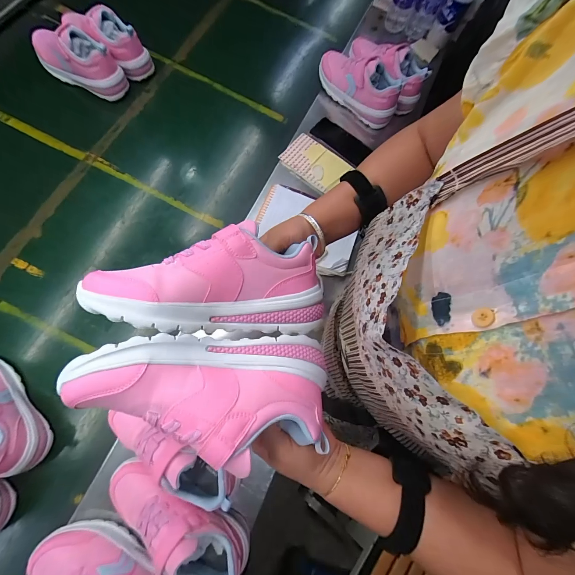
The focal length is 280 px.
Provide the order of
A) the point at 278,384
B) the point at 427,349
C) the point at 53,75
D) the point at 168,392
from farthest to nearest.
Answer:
the point at 53,75
the point at 278,384
the point at 168,392
the point at 427,349

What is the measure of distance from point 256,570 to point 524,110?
135.9 centimetres

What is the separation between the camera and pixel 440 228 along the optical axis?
0.645ft

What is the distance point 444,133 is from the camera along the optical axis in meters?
0.336

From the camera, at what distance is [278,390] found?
253 mm

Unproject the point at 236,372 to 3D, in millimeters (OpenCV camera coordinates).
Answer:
(-46, 76, 254)

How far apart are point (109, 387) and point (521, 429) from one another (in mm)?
273

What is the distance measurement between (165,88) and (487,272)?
32.03 inches

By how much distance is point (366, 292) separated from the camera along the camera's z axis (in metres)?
0.216

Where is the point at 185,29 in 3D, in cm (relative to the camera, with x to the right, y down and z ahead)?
(-36.1, -91.5, 99.7)

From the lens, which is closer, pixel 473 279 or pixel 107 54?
pixel 473 279

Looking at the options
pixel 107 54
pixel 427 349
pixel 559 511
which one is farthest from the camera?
pixel 107 54

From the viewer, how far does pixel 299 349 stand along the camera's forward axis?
278 mm

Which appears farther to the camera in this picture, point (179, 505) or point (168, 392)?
point (179, 505)

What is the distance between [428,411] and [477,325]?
6.3 centimetres

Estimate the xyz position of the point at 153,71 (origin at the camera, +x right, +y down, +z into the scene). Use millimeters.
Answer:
(-333, -536, 699)

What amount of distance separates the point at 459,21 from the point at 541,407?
40.44 inches

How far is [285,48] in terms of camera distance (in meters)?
0.933

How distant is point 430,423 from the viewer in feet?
0.592

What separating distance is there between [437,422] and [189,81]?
87.7 centimetres

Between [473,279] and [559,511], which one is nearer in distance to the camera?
[559,511]

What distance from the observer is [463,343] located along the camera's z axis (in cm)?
18.7

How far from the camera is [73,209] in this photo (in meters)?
0.594
